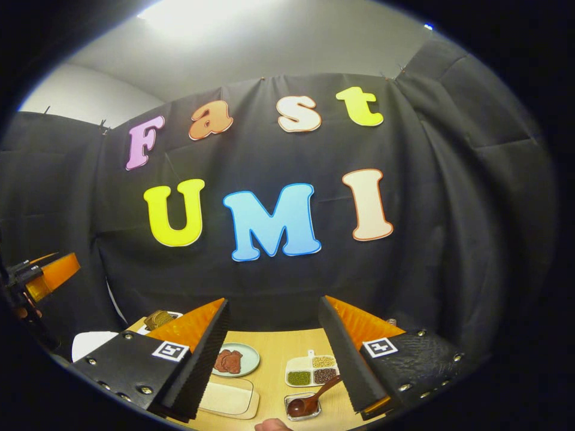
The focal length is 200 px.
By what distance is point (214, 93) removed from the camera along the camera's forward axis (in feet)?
2.633

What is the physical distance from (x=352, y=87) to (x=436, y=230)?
37.20 inches

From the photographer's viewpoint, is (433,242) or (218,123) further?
(218,123)

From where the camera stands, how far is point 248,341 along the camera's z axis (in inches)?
23.70

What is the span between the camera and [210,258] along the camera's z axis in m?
0.751

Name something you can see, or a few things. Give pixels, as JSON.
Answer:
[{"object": "small dish", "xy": [291, 413]}]

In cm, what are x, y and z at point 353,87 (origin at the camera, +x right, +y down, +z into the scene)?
(39.2, -82.5, 81.9)

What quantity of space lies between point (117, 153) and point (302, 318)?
1.413m

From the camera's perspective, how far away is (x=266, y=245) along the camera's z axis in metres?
0.749

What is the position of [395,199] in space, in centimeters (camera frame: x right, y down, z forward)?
(46.2, -8.0, 73.5)

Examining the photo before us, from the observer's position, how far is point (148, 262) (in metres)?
0.731

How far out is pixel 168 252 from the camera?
0.739m

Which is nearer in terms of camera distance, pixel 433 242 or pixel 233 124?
pixel 433 242

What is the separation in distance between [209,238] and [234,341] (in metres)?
0.507

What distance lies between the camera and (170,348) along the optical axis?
0.055 m

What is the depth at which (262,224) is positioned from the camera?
0.756 metres

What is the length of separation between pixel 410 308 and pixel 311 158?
2.914 feet
